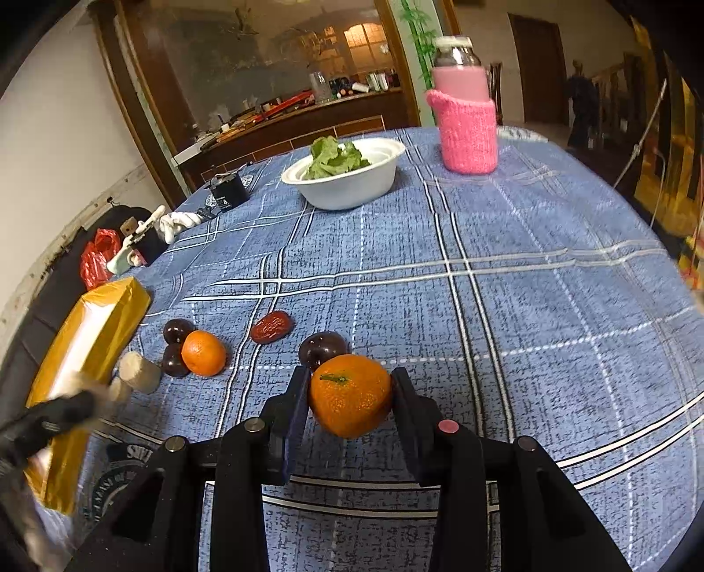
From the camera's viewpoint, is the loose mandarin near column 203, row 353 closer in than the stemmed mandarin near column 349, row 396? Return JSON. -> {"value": false}
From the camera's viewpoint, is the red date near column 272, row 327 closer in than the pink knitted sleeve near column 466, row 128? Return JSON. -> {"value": true}
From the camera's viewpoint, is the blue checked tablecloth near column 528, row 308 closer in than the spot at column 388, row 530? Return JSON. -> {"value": false}
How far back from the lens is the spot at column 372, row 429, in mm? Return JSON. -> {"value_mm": 102}
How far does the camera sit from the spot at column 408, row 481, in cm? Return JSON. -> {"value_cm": 10.4}
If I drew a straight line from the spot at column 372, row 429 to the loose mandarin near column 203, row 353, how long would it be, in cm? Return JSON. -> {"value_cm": 12.5}
